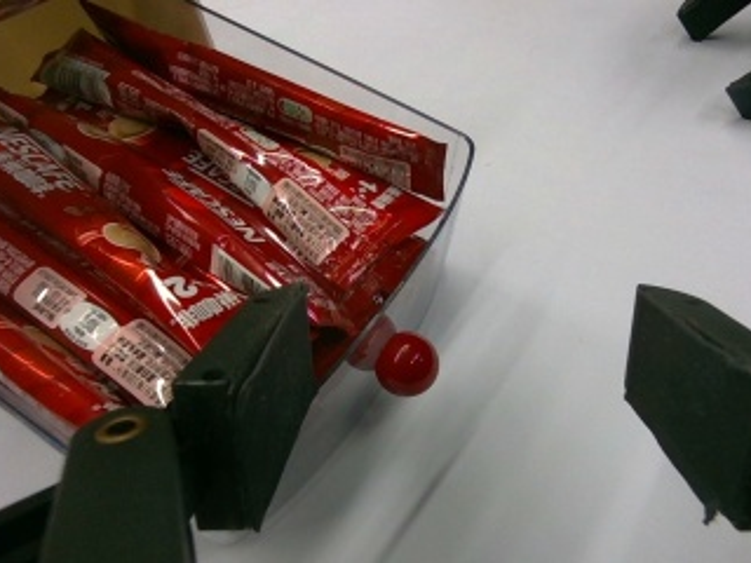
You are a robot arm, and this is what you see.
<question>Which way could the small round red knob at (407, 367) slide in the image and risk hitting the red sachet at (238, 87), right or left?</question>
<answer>left</answer>
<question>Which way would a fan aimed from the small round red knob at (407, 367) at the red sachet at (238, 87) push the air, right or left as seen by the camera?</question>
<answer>left</answer>
